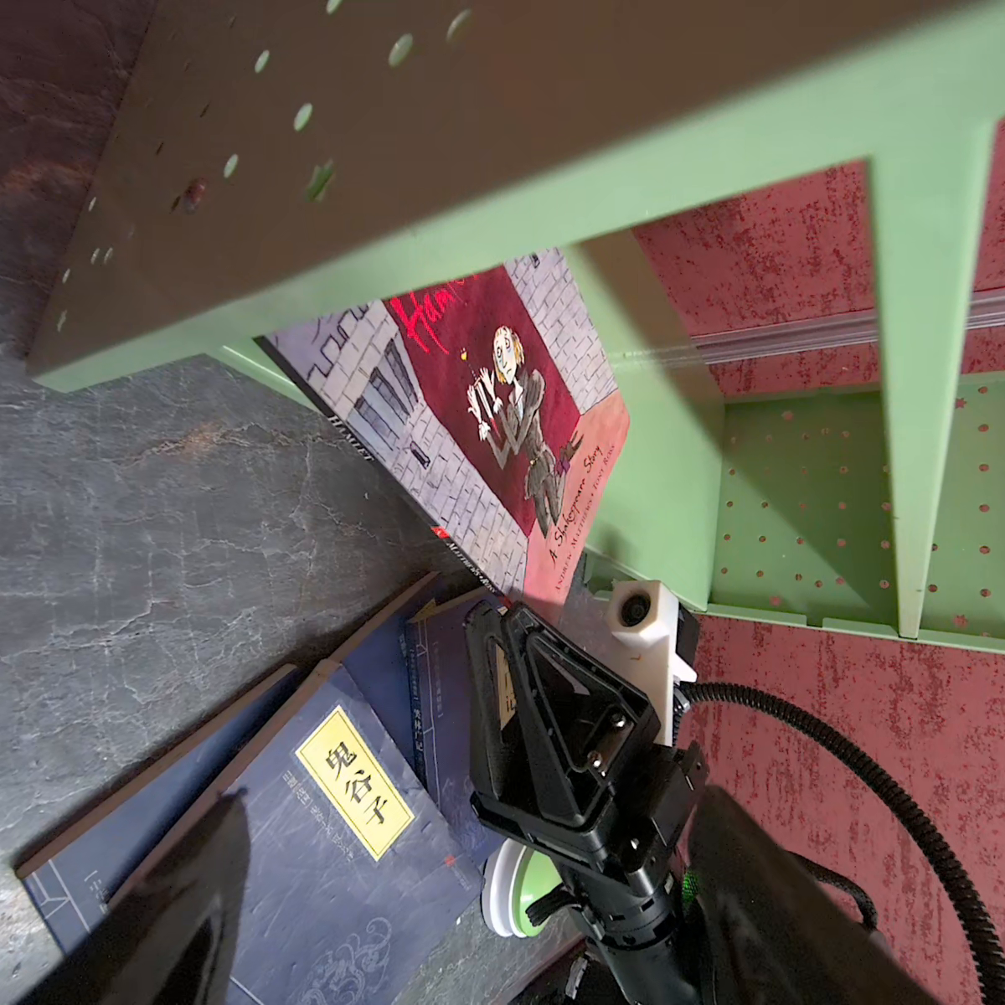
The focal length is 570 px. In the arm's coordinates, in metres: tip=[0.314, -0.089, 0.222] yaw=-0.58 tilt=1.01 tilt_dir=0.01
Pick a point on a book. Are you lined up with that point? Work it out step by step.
Book: at (463, 378)
Going straight down, the gripper lands at: (46, 645)
Error right in the image ≈ 0.092 m
Error up in the image ≈ 0.096 m
Image right, in the arm's axes = (cos(yaw), sin(yaw)) = (cos(-0.58), sin(-0.58)) = (0.836, -0.548)
Image up, in the arm's axes = (-sin(yaw), cos(yaw)) = (0.548, 0.836)
Move = error right × image right + error up × image up = 0.092 × (0.836, -0.548) + 0.096 × (0.548, 0.836) = (0.130, 0.030) m
New position = tip + move = (0.314, -0.089) + (0.130, 0.030) = (0.444, -0.059) m
Length of the move = √(0.130² + 0.030²) = 0.133 m
Lined up (within 0.02 m)? 0.133 ≥ 0.02, so no
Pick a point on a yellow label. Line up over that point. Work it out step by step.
Yellow label: at (335, 755)
Going straight down, the gripper lands at: (46, 645)
Error right in the image ≈ 0.120 m
Error up in the image ≈ -0.072 m
Image right, in the arm's axes = (cos(yaw), sin(yaw)) = (cos(-0.58), sin(-0.58)) = (0.836, -0.548)
Image up, in the arm's axes = (-sin(yaw), cos(yaw)) = (0.548, 0.836)
Move = error right × image right + error up × image up = 0.120 × (0.836, -0.548) + (-0.072) × (0.548, 0.836) = (0.061, -0.126) m
New position = tip + move = (0.314, -0.089) + (0.061, -0.126) = (0.375, -0.215) m
Length of the move = √(0.061² + (-0.126)²) = 0.140 m
Lined up before the move (within 0.02 m)? 0.140 ≥ 0.02, so no
